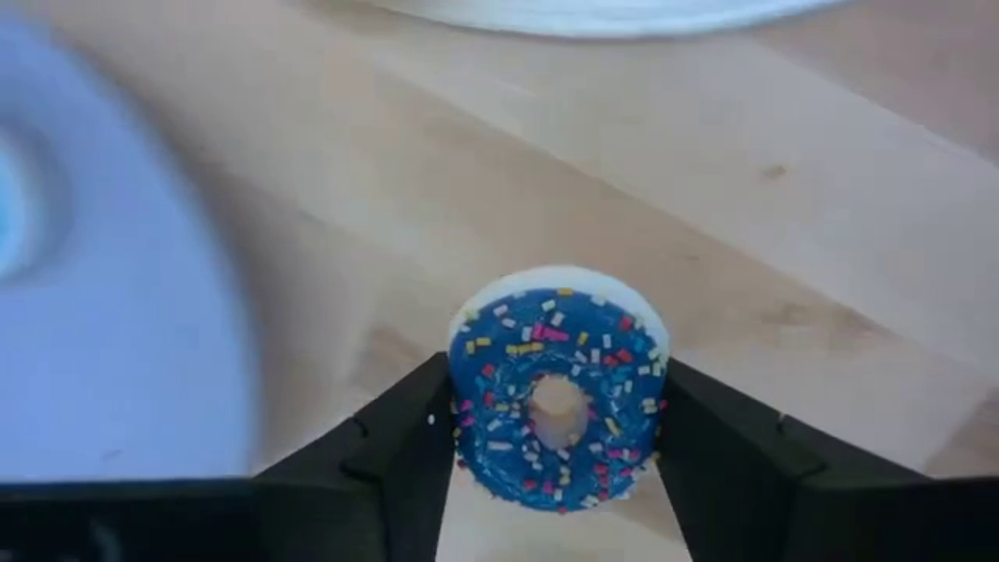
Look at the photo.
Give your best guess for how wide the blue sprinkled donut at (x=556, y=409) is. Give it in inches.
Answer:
1.4
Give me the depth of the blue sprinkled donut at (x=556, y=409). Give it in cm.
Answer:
9.2
